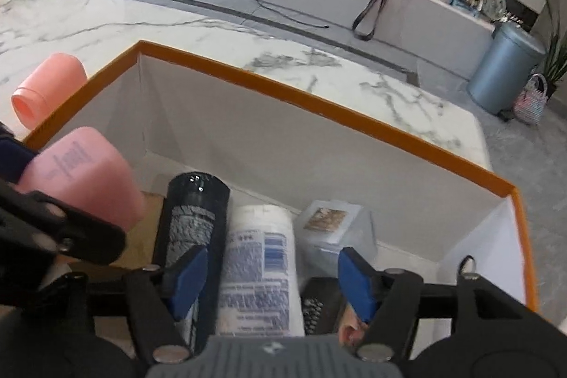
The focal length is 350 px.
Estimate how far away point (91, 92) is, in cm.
19.4
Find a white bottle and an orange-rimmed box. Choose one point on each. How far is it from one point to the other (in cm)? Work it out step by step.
White bottle: at (260, 267), depth ~ 19.6 cm
Orange-rimmed box: at (326, 110), depth ~ 21.7 cm
Offset in the image plane ~ 10.3 cm
Depth offset = 21.7 - 19.6 = 2.1 cm
Straight-line distance = sqrt(offset in the image plane**2 + depth offset**2) = sqrt(10.3**2 + 2.1**2) = 10.5 cm
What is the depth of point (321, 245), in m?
0.216
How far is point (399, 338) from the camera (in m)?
0.061
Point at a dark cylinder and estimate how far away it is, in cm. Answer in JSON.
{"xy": [192, 230], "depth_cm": 19.8}
